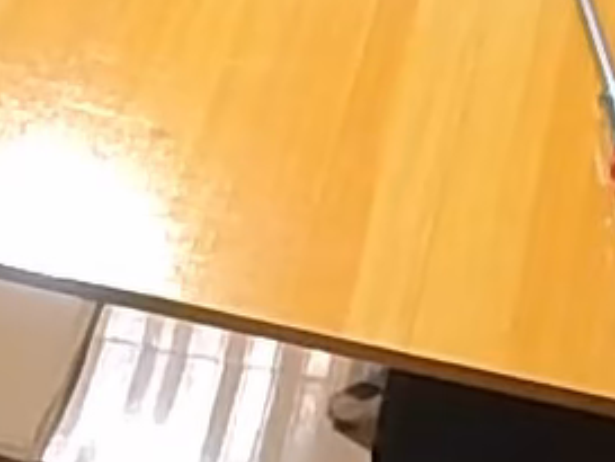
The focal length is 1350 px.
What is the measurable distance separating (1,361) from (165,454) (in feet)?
0.923

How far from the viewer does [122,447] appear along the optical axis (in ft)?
3.214

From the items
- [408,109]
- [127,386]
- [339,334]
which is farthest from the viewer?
[127,386]

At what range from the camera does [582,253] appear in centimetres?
45.7

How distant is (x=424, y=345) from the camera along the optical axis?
1.448ft

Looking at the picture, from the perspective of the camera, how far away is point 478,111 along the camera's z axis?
488mm

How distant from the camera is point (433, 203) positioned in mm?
470

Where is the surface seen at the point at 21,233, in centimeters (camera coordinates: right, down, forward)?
(-9.8, 0.1, 46.3)

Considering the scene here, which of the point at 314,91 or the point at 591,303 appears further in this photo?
the point at 314,91

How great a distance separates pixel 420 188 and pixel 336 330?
6.3 centimetres

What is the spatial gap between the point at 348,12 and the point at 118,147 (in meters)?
0.102

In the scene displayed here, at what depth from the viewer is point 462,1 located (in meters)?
0.513

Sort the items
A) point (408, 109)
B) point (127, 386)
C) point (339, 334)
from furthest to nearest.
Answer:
1. point (127, 386)
2. point (408, 109)
3. point (339, 334)

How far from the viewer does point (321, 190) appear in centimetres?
47.5

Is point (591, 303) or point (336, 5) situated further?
point (336, 5)

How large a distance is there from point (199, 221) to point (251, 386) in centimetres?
54.3

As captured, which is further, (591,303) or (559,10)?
(559,10)

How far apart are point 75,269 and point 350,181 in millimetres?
100

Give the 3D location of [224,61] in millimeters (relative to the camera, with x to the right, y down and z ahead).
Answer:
(-31, -63, 504)

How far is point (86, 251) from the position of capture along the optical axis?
0.459m

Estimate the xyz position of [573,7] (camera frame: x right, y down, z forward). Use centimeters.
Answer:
(10.0, -8.4, 50.6)

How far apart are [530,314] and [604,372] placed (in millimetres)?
30

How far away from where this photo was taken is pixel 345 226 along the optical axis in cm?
46.7
